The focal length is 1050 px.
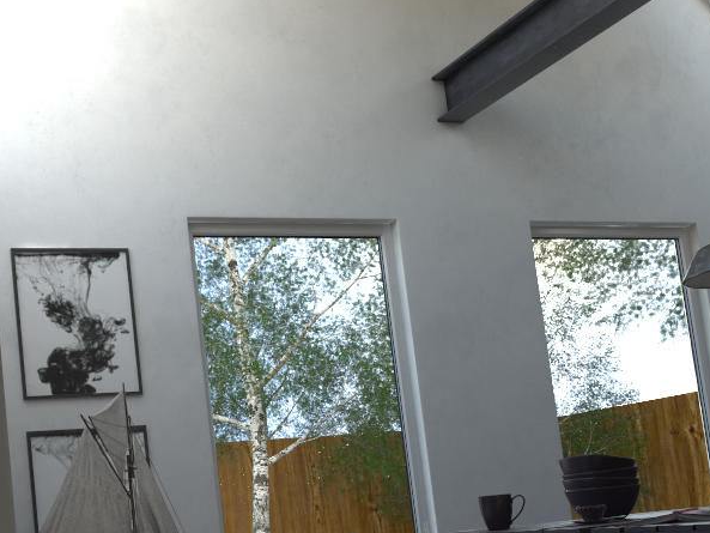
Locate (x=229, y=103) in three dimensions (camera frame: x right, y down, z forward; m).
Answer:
(-0.52, -0.68, 4.49)

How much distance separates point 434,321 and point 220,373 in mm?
1004

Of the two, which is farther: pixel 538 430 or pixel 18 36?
pixel 538 430

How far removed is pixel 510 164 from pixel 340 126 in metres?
0.87

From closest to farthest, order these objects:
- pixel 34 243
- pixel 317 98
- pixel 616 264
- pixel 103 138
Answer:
1. pixel 34 243
2. pixel 103 138
3. pixel 317 98
4. pixel 616 264

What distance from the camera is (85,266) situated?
398 cm

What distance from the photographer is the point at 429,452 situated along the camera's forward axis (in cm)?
453

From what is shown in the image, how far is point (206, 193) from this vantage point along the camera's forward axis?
4328 mm

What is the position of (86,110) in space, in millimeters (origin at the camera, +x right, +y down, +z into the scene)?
(-1048, -626, 4161)

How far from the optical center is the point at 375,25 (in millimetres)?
4962

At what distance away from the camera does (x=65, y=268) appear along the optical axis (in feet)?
12.9

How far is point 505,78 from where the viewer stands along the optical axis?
463 centimetres

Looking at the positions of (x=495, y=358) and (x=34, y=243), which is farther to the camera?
(x=495, y=358)

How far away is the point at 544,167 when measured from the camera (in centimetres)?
523

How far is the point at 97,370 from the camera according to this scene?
12.8ft

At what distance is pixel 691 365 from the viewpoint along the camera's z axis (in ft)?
17.9

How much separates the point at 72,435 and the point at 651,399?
2.86 metres

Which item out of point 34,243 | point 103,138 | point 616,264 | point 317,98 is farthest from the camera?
point 616,264

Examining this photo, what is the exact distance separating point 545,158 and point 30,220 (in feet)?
8.15

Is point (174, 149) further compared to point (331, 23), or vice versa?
point (331, 23)

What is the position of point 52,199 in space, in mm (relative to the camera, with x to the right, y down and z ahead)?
(-1155, -273, 3991)

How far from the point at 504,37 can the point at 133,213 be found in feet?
5.65

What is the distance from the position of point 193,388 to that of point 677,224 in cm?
271
